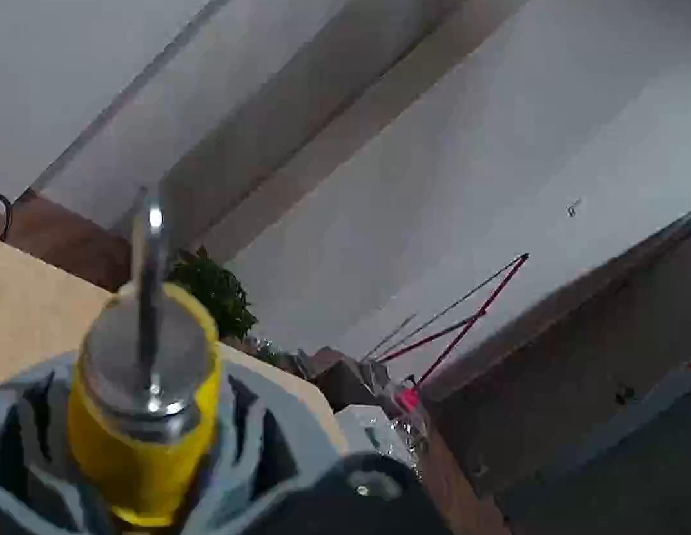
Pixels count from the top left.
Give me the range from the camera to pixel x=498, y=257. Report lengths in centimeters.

It's 353.0 cm away.

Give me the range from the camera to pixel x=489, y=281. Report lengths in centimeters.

It's 366.4 cm away.

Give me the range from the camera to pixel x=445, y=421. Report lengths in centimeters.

It's 440.2 cm away.

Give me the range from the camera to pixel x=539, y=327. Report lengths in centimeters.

It's 432.5 cm away.

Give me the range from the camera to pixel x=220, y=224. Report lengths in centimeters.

It's 230.2 cm away.

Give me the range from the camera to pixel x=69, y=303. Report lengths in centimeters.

It's 39.1 cm away.

